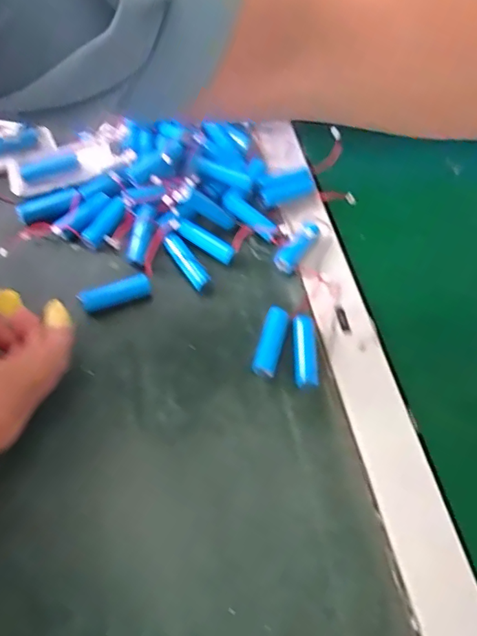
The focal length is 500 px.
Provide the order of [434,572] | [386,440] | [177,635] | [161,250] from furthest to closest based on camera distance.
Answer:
[161,250] → [386,440] → [434,572] → [177,635]

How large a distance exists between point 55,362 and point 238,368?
123 millimetres

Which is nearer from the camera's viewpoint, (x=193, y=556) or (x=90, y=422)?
(x=193, y=556)

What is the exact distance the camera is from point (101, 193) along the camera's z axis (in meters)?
0.41

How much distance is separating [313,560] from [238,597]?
0.155 ft

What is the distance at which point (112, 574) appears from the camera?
10.83 inches

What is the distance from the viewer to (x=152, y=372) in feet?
1.14

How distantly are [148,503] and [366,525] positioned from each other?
0.13 metres

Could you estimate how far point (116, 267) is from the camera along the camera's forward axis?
1.291 feet

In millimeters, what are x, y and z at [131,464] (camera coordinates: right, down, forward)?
(-67, 91, 312)

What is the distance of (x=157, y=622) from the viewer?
26.5 centimetres

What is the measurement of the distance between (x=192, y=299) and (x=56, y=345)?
0.378 feet

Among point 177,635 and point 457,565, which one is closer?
point 177,635

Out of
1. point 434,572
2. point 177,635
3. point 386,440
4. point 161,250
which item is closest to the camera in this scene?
point 177,635

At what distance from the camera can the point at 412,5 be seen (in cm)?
21.5

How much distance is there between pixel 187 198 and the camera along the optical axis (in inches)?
15.44

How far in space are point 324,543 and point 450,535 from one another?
7.6 cm

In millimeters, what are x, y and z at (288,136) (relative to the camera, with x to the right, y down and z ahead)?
(49, -178, 487)

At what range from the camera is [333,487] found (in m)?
0.31

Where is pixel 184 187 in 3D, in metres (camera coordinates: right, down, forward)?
(-0.042, -0.102, 0.390)

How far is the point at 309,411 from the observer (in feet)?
1.12

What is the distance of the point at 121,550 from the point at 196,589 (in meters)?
0.05

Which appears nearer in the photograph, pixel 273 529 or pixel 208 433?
pixel 273 529
